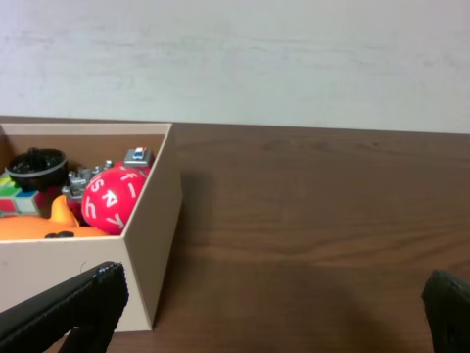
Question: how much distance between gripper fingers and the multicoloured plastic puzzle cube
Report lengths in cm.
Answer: 34

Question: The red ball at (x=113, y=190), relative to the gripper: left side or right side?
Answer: left

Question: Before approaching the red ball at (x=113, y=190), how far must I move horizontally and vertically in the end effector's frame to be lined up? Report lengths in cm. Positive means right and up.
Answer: (-14, -5)

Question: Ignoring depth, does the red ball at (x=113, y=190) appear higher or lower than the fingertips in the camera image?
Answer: higher

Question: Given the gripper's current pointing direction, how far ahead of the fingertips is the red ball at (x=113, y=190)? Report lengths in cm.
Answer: 17

